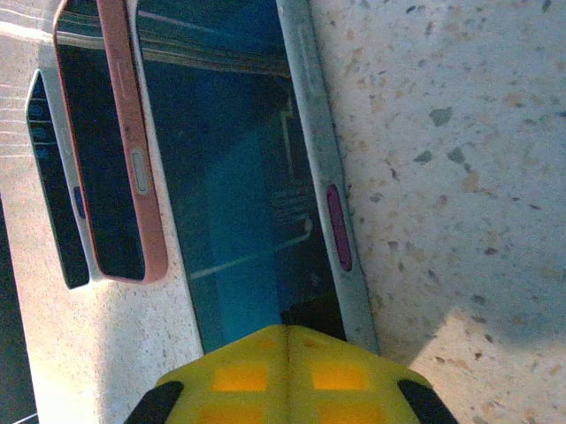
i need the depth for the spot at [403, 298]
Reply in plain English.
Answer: Approximately 8cm.
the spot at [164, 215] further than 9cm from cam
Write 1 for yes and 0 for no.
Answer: 1
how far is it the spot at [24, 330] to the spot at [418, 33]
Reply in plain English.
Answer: Estimated: 64cm.
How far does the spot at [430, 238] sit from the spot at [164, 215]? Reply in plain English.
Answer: Straight line: 12cm.
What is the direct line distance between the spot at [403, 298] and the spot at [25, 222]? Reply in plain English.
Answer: About 45cm, straight-line.
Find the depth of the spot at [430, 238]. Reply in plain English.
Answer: I'd say 8cm.
